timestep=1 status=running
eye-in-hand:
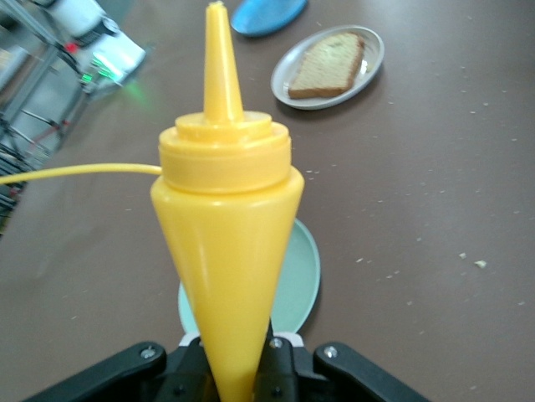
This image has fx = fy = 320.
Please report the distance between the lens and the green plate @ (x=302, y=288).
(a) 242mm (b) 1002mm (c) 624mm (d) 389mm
(d) 389mm

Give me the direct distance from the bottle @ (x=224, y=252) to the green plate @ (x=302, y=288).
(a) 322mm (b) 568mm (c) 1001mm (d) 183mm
(a) 322mm

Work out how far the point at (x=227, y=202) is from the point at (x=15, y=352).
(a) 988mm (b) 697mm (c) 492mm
(b) 697mm

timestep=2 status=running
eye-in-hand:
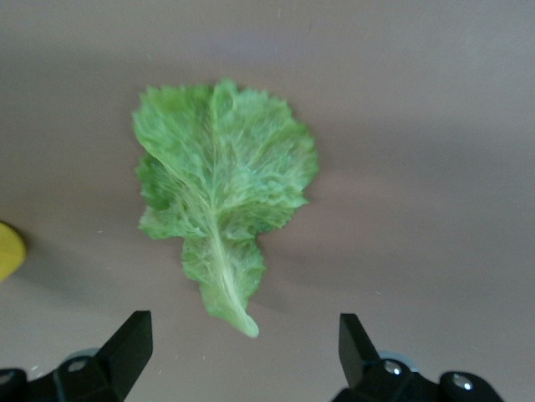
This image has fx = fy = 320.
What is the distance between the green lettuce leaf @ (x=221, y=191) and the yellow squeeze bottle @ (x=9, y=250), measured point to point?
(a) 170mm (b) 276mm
(a) 170mm

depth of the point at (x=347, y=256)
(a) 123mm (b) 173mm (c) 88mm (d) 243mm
(d) 243mm

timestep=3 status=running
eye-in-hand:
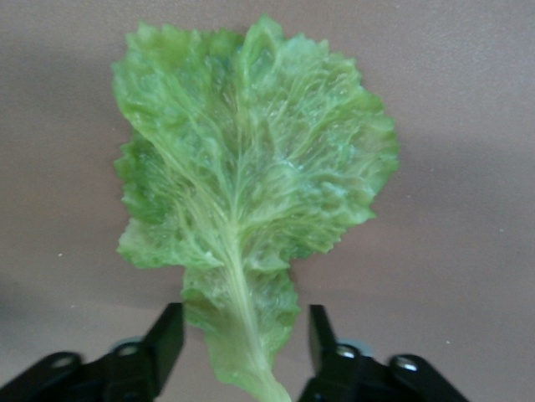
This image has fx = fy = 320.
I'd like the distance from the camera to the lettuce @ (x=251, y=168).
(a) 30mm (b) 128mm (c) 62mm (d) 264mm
(b) 128mm

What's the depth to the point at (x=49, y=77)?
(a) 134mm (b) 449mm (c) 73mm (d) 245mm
(a) 134mm

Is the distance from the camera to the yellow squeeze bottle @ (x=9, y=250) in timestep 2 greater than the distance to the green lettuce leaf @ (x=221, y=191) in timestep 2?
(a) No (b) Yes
(b) Yes

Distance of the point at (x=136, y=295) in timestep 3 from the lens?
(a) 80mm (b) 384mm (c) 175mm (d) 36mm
(c) 175mm

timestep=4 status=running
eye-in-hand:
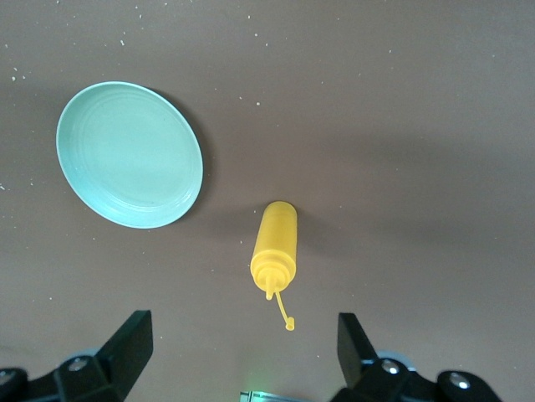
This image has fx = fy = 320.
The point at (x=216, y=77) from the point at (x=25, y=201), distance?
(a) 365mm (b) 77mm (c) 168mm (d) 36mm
(a) 365mm

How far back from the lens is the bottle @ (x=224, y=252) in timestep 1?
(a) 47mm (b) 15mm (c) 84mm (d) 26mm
(c) 84mm

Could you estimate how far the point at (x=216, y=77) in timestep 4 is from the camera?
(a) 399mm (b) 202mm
(a) 399mm

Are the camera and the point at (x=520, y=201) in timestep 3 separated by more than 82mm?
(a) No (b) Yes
(b) Yes

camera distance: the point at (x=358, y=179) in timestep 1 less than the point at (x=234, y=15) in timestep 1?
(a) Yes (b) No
(a) Yes

